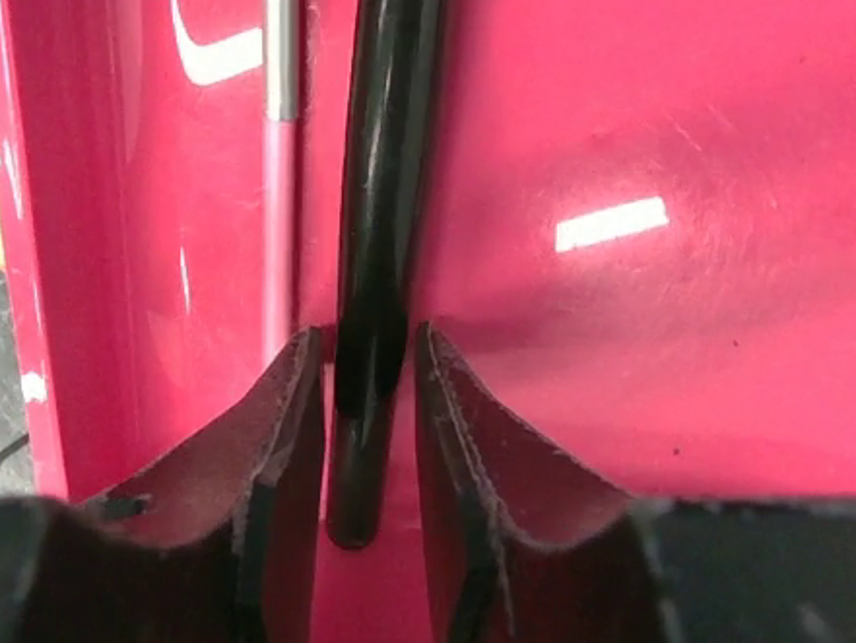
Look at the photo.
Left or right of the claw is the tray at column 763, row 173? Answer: The answer is right.
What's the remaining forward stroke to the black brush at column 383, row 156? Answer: About 1 centimeter.
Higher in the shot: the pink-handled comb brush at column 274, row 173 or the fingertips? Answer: The pink-handled comb brush at column 274, row 173 is higher in the shot.
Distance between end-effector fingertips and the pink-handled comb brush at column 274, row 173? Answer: It's 4 centimeters.
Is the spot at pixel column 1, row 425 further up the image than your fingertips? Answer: No.
